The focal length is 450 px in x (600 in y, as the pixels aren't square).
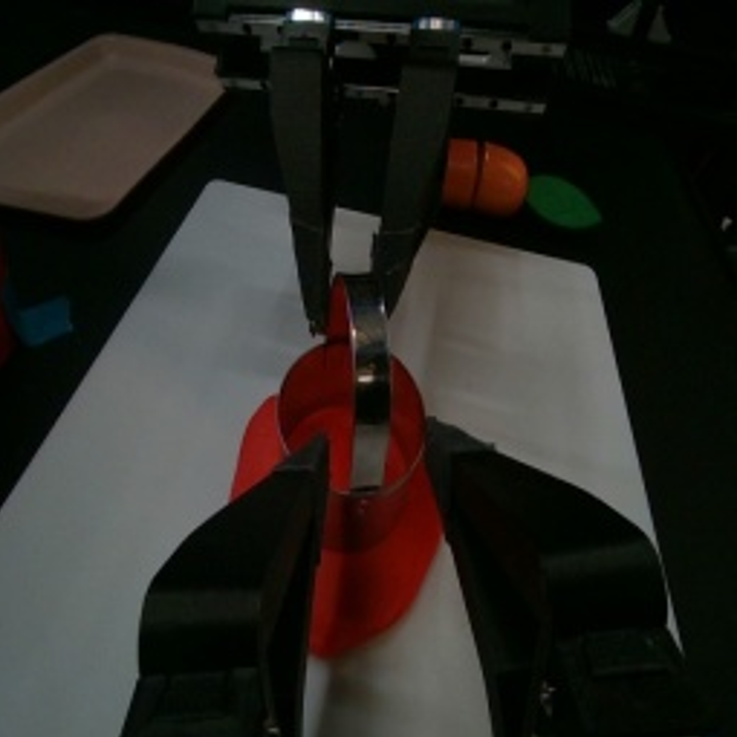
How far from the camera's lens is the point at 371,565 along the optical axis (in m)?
0.18

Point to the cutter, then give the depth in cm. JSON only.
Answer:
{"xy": [368, 437], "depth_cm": 14.0}

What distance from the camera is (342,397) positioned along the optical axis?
198mm

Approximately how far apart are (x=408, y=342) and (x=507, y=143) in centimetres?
23.2

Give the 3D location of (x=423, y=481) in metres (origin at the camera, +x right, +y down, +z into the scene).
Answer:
(0.024, 0.037, 0.196)

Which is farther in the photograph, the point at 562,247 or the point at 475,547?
the point at 562,247

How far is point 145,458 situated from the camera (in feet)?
0.66

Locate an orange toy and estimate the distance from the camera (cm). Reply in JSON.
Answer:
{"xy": [484, 183], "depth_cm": 31.3}

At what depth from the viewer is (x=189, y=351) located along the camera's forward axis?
23.7 centimetres

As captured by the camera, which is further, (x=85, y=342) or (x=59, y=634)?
(x=85, y=342)

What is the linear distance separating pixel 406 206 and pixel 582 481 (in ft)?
0.43

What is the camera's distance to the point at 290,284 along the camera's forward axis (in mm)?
272

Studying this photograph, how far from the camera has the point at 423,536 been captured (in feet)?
0.61

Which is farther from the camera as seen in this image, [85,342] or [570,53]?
[570,53]

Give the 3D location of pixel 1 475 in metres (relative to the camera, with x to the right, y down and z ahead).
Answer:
(-0.158, 0.034, 0.191)

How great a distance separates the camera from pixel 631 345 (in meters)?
0.27

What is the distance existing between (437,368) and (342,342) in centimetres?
8.1

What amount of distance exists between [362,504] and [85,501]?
0.395ft

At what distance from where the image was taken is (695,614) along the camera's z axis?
0.18m
